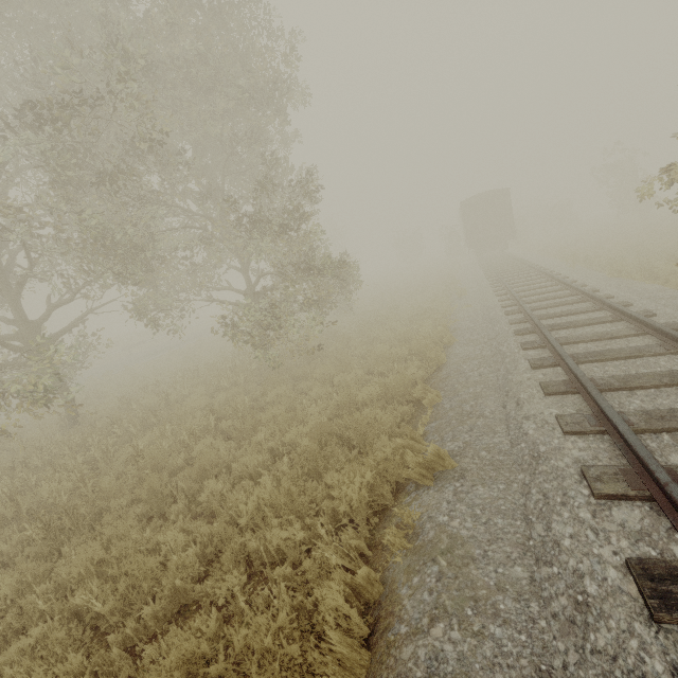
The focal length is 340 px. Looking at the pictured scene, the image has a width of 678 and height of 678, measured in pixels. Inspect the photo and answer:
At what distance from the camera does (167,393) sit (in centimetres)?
1095

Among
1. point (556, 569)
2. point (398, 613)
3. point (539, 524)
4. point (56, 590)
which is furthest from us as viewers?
point (56, 590)

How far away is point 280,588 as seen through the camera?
357 centimetres

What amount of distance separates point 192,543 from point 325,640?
2.30 metres

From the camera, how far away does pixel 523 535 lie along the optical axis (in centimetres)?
297

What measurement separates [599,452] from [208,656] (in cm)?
407

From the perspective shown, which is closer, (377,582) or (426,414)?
(377,582)

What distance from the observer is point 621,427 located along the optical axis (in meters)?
3.43

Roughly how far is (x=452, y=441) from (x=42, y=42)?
46.5 feet

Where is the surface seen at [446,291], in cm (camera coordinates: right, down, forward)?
(581, -255, 1833)

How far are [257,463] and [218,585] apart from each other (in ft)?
7.76

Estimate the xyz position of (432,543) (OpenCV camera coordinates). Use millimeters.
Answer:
(872, 1907, 3154)

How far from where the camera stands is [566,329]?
7.20 m

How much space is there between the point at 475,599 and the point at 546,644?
0.49 m

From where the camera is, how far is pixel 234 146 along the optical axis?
10.9 meters

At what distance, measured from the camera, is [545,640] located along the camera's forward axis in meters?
2.21

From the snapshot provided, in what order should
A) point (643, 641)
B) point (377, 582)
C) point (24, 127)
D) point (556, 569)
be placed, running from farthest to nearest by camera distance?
point (24, 127) > point (377, 582) > point (556, 569) > point (643, 641)

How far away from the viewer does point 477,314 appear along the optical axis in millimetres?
11188

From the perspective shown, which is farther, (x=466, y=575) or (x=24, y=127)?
(x=24, y=127)

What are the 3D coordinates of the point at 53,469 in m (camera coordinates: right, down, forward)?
(-6.00, 2.75, 7.12)

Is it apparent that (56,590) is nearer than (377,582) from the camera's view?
No

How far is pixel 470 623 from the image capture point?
2.41 meters

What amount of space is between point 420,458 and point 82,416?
37.9 ft
